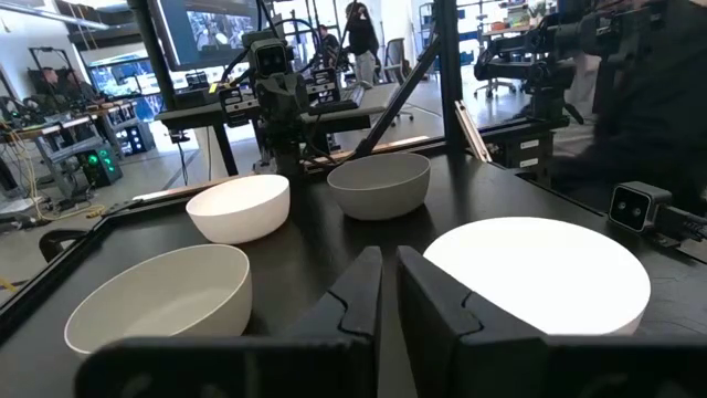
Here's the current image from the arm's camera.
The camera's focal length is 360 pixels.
End effector frame, image vertical: up or down toward the white top bowl seen at (546,266)?
Move the hand down.
Which way to the light grey bowl seen at (393,192) from the tool tip, left or right?
Looks like right.
Sideways move to line up with the white top bowl seen at (546,266), please. Roughly is fine.
Around 16 centimetres right.
From the tips of the fingers, how far forward along the approach axis is the light grey bowl seen at (393,192)? Roughly is fine.
Around 38 centimetres to go.
How far does the camera sit from the white top bowl seen at (546,266)? Roughly is fine.
Roughly 32 centimetres.
